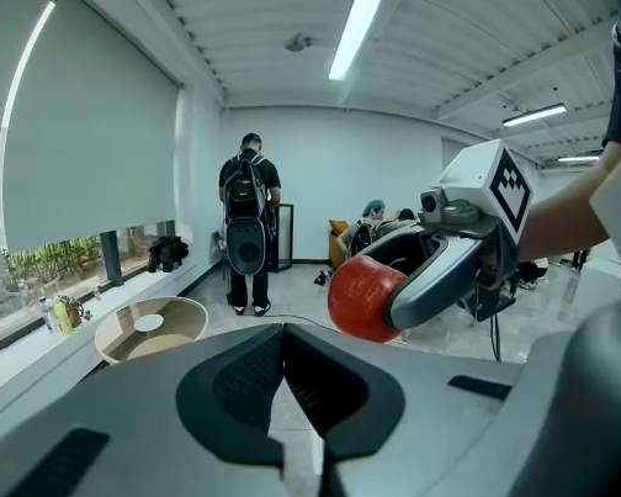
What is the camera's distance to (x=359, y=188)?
10.818 feet

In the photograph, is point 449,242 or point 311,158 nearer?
point 449,242

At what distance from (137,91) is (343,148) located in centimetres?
311.7

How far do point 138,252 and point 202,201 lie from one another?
112.6 cm

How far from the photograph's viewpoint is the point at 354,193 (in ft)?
10.843

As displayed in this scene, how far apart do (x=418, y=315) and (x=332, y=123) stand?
3.711 m

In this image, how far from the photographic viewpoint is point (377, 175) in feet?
10.797

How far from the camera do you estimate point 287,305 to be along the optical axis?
6.917ft

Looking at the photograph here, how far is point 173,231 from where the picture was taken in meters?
2.030

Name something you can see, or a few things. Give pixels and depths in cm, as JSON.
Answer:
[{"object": "apple", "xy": [364, 300], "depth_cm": 12.7}, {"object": "backpack", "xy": [249, 237], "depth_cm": 155.1}]

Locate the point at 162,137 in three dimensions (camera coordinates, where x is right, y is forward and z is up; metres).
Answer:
(-1.645, 1.490, 1.255)

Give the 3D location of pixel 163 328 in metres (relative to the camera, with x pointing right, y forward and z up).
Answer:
(-0.866, 0.873, -0.504)

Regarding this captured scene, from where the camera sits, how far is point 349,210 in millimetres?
3361

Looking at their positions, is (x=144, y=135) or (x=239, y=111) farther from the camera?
(x=239, y=111)

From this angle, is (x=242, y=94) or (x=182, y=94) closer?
(x=182, y=94)

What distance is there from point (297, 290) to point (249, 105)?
321.7 cm

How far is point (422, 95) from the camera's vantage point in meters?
2.589

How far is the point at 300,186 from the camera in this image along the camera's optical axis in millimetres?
3167
